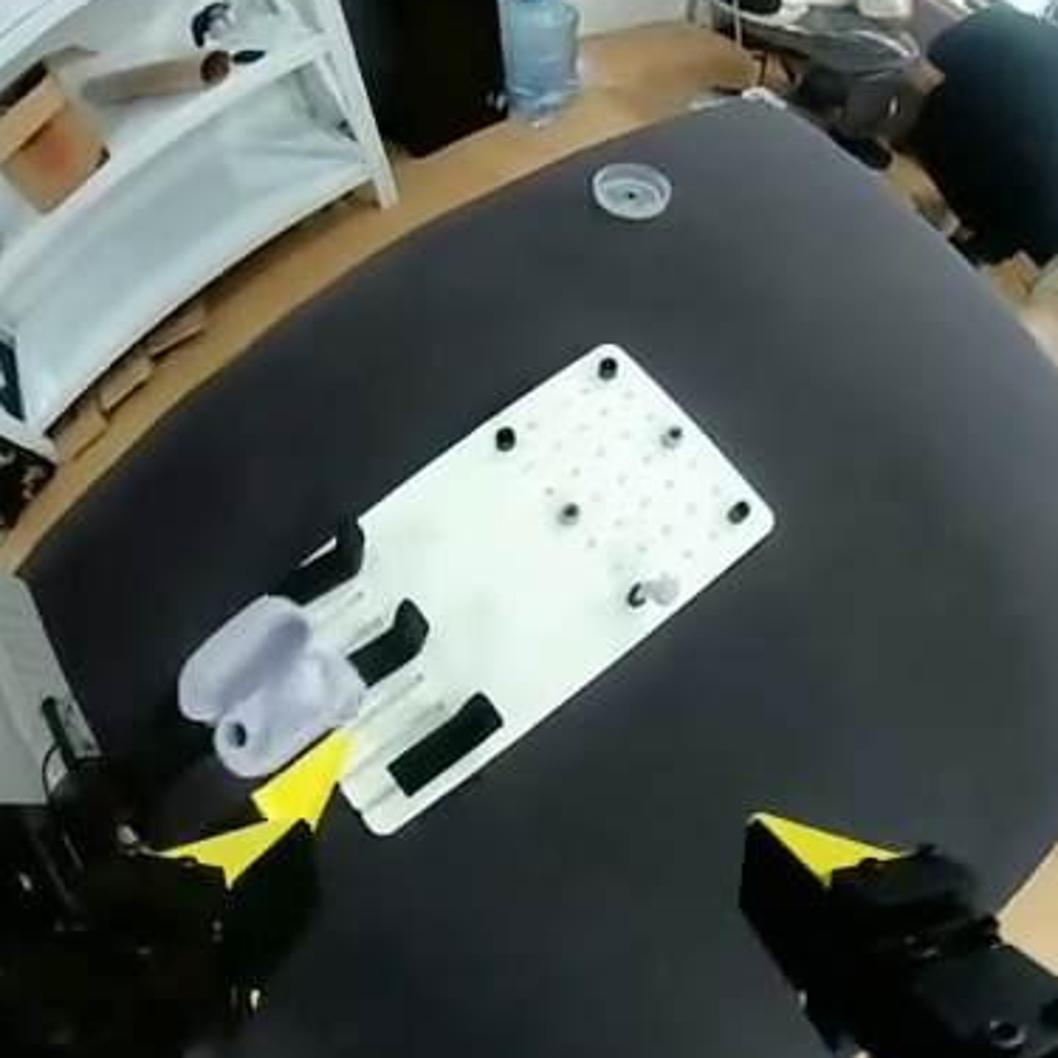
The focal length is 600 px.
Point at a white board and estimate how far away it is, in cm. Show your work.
Position in the image: (523, 582)
Edge pixels: (419, 475), (584, 686)
Apparent size = sqrt((584 - 419)^2 + (686 - 475)^2) = 268 px
Actual size: about 15.7 cm
Distance = focal length * actual size / apparent size = 600 * 15.7 / 268 = 35.1 cm
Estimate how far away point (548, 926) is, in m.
0.311
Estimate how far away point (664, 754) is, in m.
0.324
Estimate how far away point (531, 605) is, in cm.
33.3
